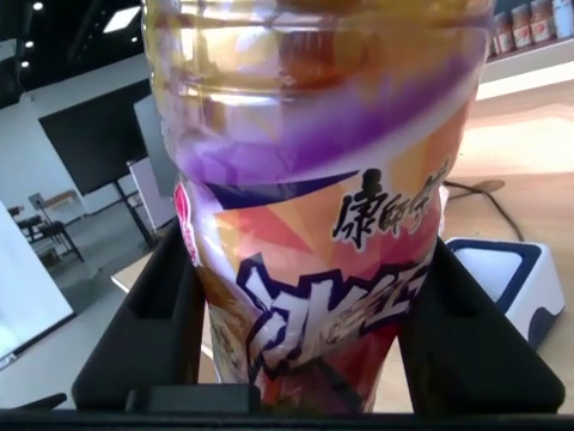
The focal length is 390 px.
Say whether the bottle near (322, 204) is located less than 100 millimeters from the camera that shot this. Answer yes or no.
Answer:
Yes.
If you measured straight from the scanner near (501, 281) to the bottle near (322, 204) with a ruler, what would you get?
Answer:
34 centimeters.
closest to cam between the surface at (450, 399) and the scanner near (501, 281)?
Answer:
The surface at (450, 399).
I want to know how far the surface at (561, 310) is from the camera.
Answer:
37 centimeters.
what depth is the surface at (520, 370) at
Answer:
7 centimeters.
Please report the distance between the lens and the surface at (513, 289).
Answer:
33 centimeters.
